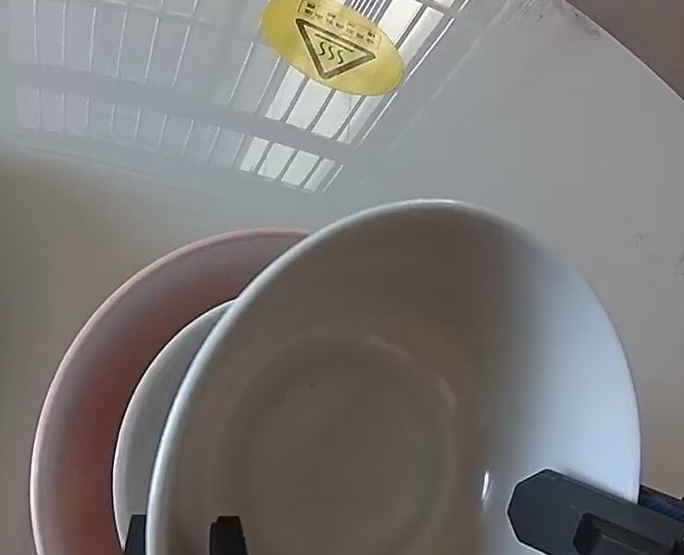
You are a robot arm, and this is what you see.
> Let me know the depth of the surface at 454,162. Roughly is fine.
about 35 centimeters
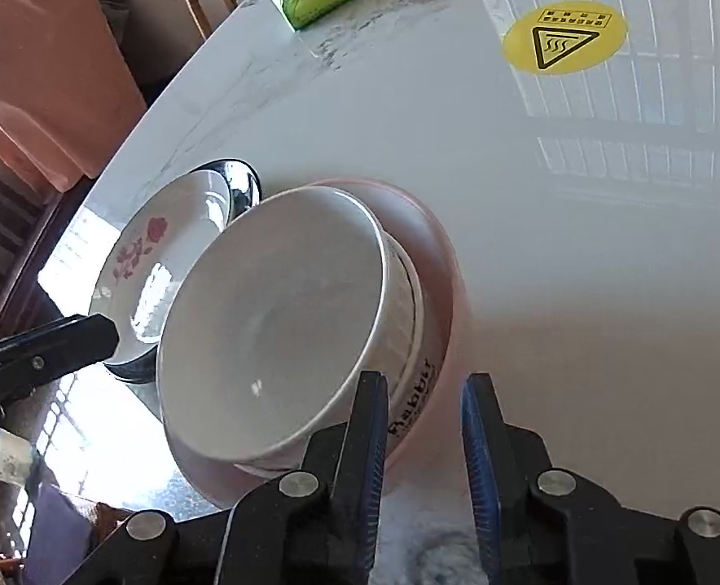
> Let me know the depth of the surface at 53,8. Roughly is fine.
about 163 centimeters
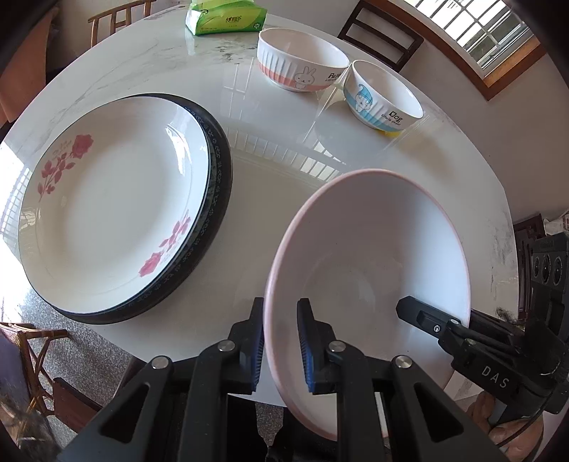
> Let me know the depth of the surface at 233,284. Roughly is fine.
about 15 centimeters
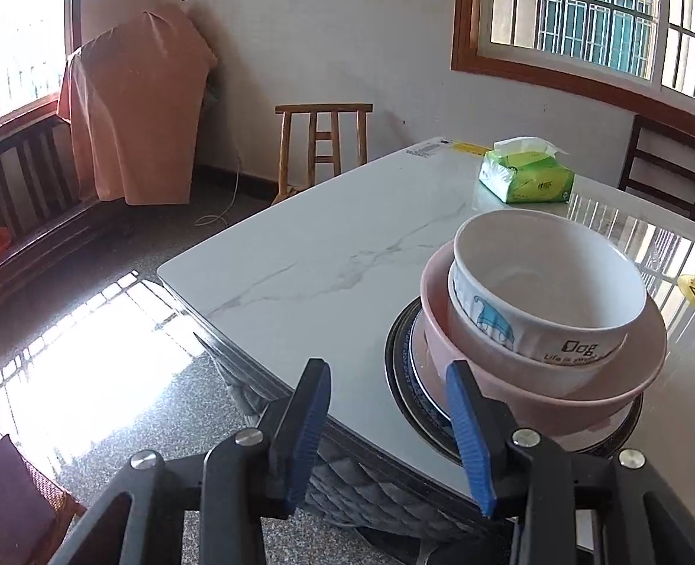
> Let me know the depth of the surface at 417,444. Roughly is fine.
about 22 centimeters
